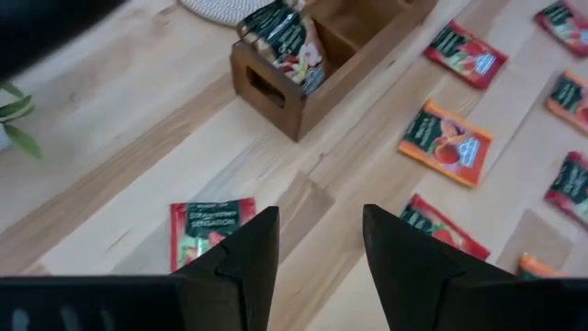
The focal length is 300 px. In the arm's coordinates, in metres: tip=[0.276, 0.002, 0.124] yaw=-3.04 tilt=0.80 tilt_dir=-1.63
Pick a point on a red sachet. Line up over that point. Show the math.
Red sachet: pixel (210, 229)
Spot straight below the gripper: (282, 264)
Error right in the picture ~ -0.055 m
Error up in the picture ~ 0.024 m
Picture right, in the arm's axes = (cos(yaw), sin(yaw)) = (cos(-3.04), sin(-3.04)) = (-0.995, -0.101)
Picture up, in the arm's axes = (-sin(yaw), cos(yaw)) = (0.101, -0.995)
Move = error right * picture right + error up * picture up = -0.055 * (-0.995, -0.101) + 0.024 * (0.101, -0.995) = (0.057, -0.018) m
New position = tip + move = (0.276, 0.002) + (0.057, -0.018) = (0.333, -0.016) m
Distance to move = sqrt(0.057**2 + (-0.018)**2) = 0.060 m
Lined up before moving (within 0.02 m)? 0.060 >= 0.02, so no
